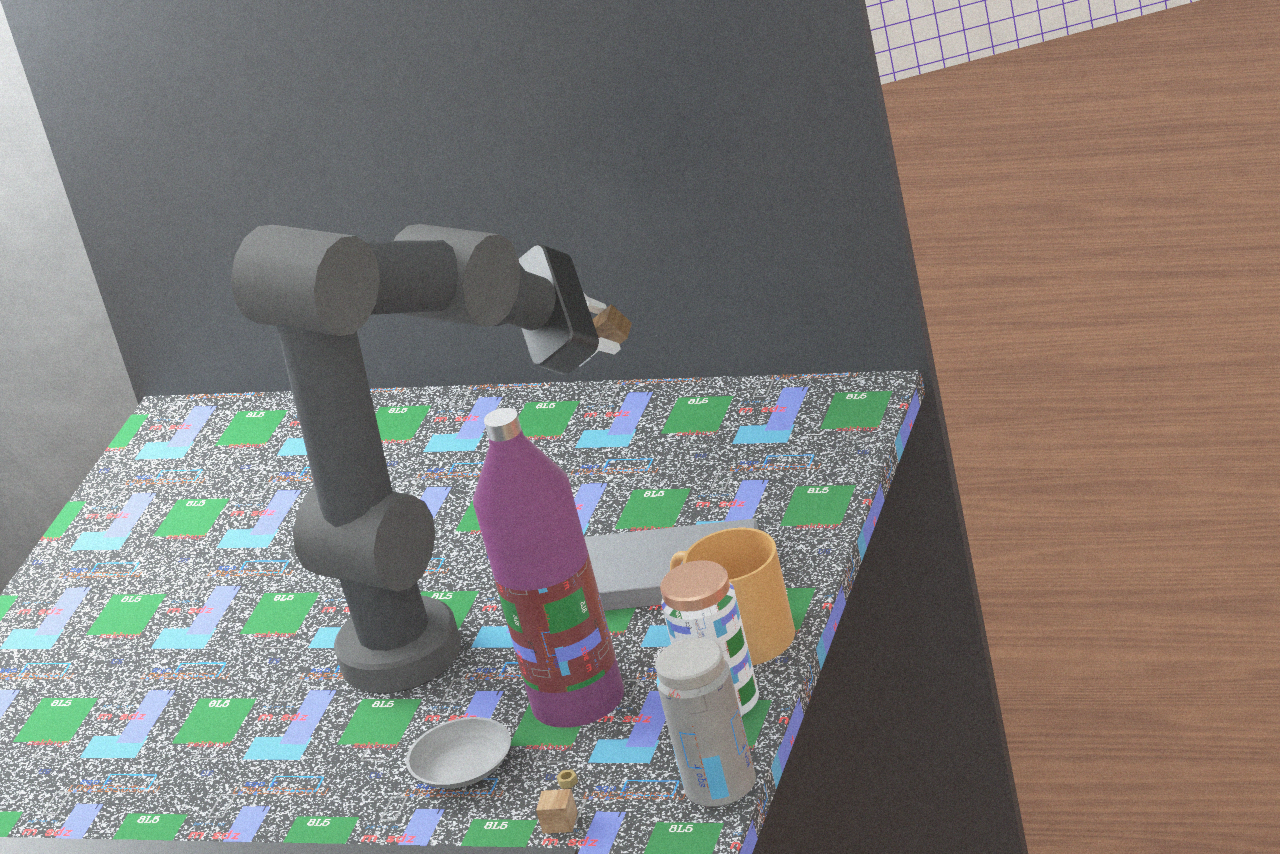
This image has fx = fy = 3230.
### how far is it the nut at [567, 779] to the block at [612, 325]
I get 0.60 meters.

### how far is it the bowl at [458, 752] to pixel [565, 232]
I get 0.67 meters.

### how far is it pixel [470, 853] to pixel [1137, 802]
I get 1.83 meters.

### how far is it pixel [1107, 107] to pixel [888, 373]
I get 2.43 meters.

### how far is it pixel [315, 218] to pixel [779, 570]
I get 0.78 meters.

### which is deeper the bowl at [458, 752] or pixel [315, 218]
Farther: pixel [315, 218]

